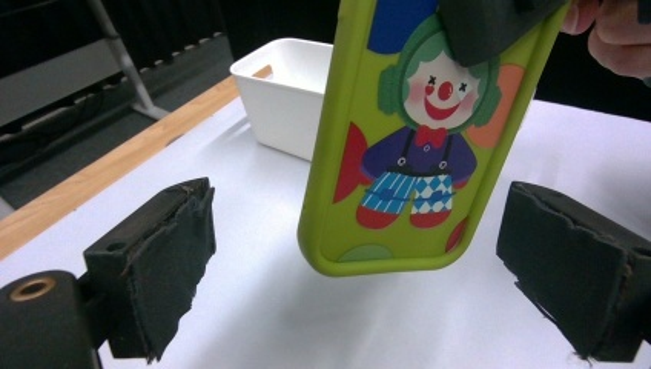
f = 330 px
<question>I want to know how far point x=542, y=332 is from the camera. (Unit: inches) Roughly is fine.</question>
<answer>Looks like 9 inches.</answer>
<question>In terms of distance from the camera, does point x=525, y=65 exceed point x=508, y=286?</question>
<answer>No.</answer>
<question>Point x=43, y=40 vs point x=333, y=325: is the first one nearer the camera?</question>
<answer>No.</answer>
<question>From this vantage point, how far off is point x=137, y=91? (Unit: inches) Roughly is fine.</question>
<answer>The camera is 64 inches from point x=137, y=91.</answer>
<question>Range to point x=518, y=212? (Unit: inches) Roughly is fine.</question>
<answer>3 inches, roughly.</answer>
